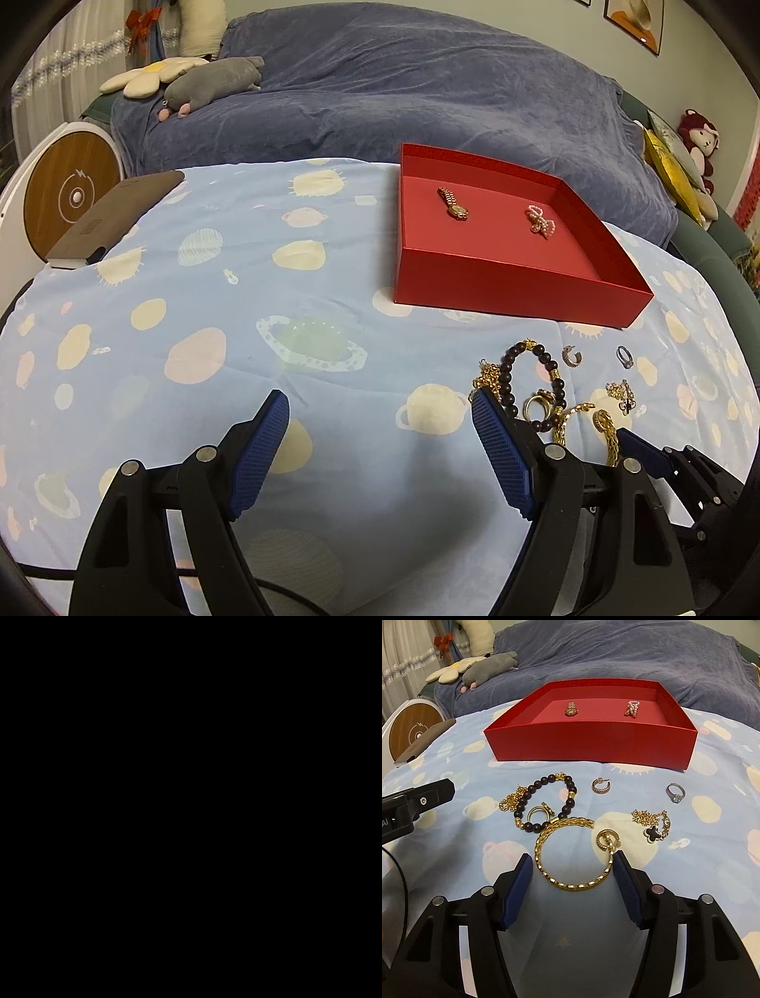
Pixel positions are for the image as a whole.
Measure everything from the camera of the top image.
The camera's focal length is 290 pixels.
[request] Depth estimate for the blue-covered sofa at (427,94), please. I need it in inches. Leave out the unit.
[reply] 33.1
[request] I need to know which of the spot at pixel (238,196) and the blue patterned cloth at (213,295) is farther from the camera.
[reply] spot at pixel (238,196)
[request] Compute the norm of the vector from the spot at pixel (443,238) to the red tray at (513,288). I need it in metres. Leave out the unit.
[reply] 0.103
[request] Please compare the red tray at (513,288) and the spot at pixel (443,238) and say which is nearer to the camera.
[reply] red tray at (513,288)
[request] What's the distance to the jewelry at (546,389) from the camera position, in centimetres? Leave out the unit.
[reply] 17.7
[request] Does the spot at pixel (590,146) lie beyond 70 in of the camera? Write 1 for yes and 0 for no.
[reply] 0
